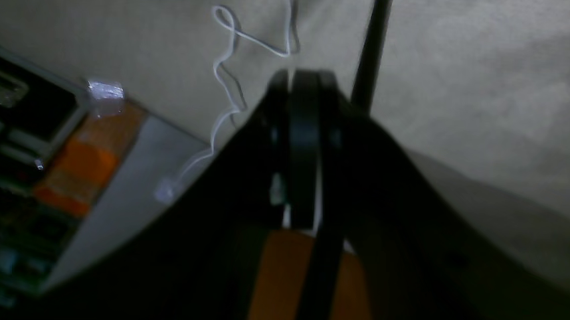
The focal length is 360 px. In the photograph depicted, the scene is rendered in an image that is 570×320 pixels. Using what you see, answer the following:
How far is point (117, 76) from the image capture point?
1274 millimetres

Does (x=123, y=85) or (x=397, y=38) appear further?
(x=123, y=85)

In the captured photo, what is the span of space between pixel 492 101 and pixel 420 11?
0.32m

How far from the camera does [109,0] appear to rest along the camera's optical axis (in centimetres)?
96.9

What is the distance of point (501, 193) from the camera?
1166mm

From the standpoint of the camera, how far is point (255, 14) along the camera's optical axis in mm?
855

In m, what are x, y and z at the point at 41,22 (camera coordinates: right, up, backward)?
(-0.746, 0.426, -1.136)

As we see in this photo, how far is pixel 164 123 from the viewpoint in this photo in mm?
1461

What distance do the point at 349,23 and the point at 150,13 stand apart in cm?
54.0

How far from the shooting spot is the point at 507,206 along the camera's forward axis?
1218 mm

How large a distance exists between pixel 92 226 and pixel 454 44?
1271 mm

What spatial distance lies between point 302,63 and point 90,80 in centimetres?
85.4

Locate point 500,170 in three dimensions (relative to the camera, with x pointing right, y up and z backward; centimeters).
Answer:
(65.3, -3.3, -106.4)

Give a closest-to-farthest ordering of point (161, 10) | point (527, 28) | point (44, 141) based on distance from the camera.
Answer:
point (527, 28) → point (161, 10) → point (44, 141)

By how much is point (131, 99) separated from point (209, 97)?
36.0 centimetres

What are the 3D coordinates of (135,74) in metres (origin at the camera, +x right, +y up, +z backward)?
(-0.499, 0.288, -1.236)

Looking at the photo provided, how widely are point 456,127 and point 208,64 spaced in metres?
0.73

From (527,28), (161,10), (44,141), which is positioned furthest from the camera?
(44,141)

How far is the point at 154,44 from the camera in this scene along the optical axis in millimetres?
1067

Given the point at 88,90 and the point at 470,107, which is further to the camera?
the point at 88,90

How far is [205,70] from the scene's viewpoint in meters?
1.10

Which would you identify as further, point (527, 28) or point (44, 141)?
point (44, 141)

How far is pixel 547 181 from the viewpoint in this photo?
3.420 ft
